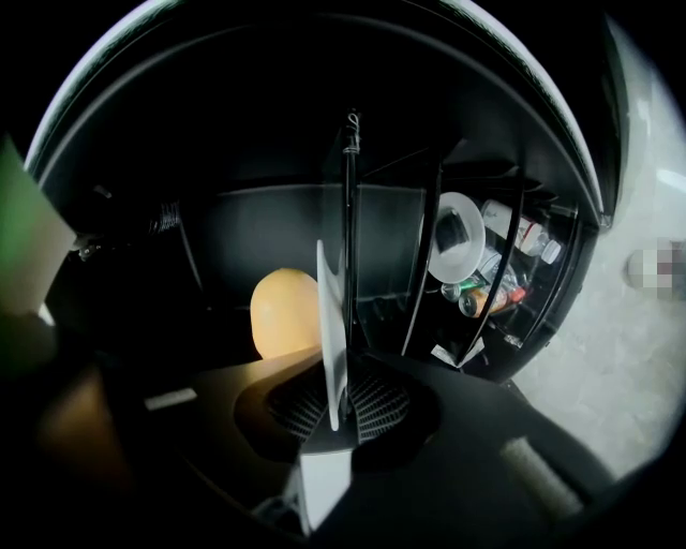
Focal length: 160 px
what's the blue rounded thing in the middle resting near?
it's yellow-orange, not blue, and it's by the upright white panel
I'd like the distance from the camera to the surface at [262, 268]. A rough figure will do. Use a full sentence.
In this image, the depth of the surface at [262, 268] is roughly 344 mm.
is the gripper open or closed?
can't tell for sure from this view
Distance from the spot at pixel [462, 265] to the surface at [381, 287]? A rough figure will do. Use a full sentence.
As the crow flies, the surface at [381, 287] to the spot at pixel [462, 265] is 225 mm.
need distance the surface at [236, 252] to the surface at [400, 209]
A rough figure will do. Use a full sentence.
The surface at [400, 209] lies at a distance from the surface at [236, 252] of about 372 mm.
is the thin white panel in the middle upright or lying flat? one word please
upright
